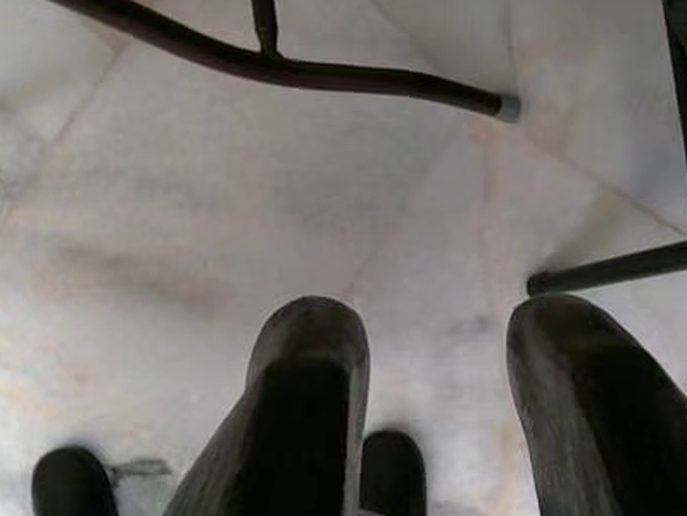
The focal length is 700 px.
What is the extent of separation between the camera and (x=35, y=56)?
0.73 meters

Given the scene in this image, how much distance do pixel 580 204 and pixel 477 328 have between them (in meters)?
0.15

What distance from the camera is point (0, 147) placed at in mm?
730

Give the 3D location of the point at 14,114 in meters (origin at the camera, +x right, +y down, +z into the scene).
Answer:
(-0.326, -0.142, 0.729)

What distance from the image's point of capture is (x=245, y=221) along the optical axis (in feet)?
2.24

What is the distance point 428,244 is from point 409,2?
0.781ft

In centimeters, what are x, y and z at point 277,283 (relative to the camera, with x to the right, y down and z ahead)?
(-6.2, 2.6, 67.4)

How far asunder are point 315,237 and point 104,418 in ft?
0.88

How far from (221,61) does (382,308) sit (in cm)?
26.9

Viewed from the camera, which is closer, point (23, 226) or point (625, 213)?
point (625, 213)

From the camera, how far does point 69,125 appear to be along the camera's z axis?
718 mm

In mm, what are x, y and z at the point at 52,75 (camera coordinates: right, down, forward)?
(-287, -181, 725)

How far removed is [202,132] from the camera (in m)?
0.70

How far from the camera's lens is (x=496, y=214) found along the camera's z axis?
2.136ft

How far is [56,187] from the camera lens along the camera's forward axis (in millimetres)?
716

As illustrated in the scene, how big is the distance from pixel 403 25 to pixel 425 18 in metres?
0.02

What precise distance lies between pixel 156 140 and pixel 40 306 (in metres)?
0.20

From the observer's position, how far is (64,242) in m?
0.71

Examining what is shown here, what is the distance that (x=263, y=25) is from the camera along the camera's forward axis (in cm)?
54.7

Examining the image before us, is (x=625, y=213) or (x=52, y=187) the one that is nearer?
(x=625, y=213)
